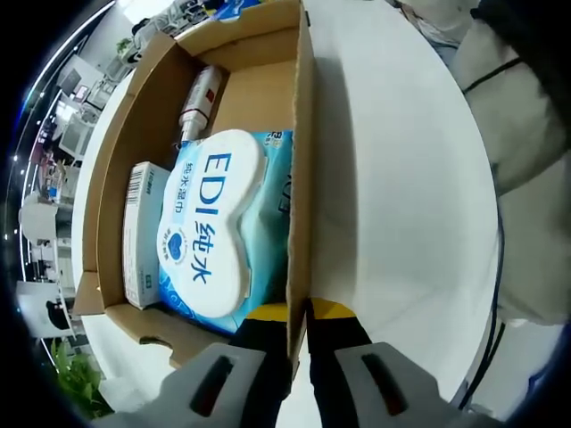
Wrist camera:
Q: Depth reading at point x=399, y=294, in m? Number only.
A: 0.121
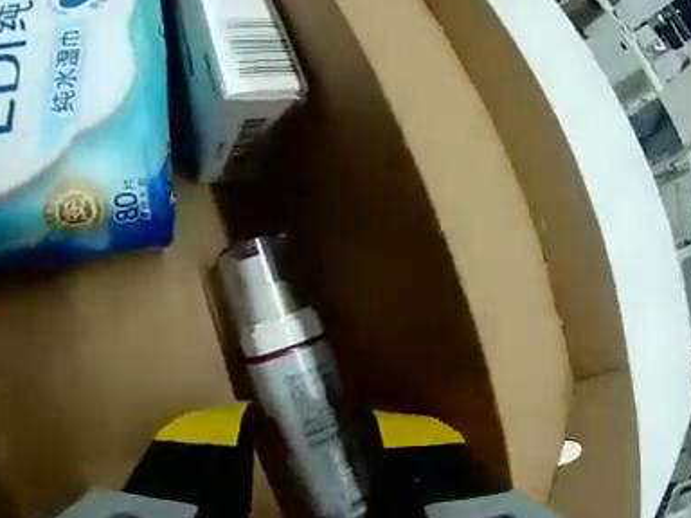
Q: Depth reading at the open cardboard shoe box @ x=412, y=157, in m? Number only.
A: 0.087
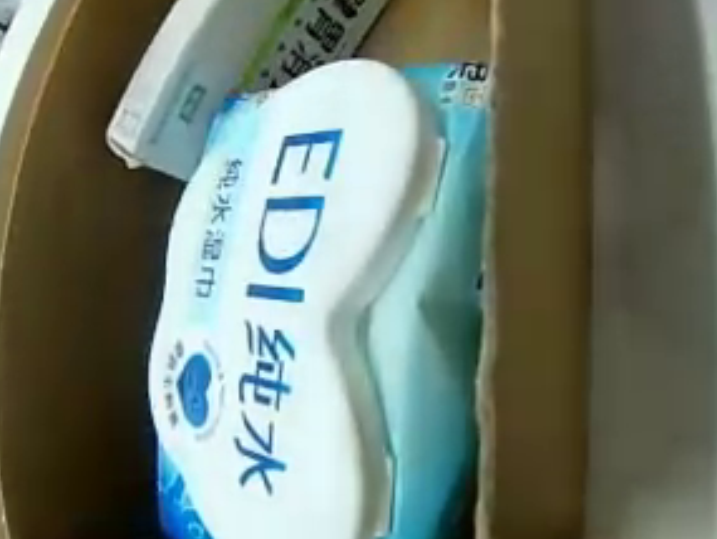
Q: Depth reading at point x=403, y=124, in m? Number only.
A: 0.098
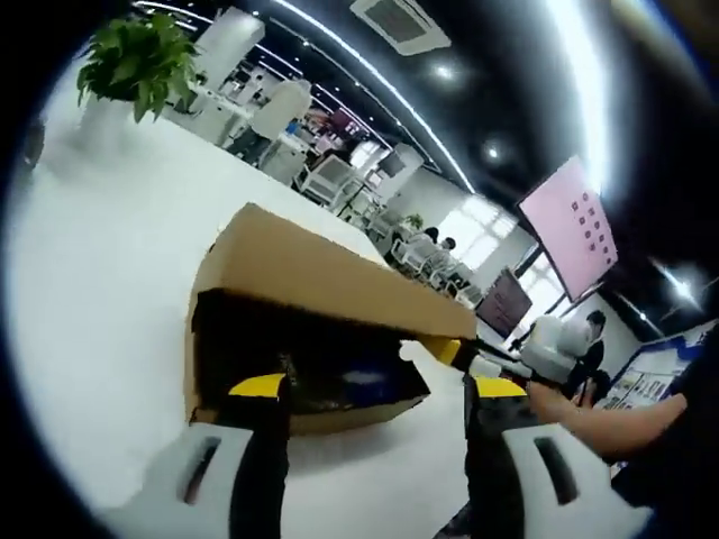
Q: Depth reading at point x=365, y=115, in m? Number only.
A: 5.618
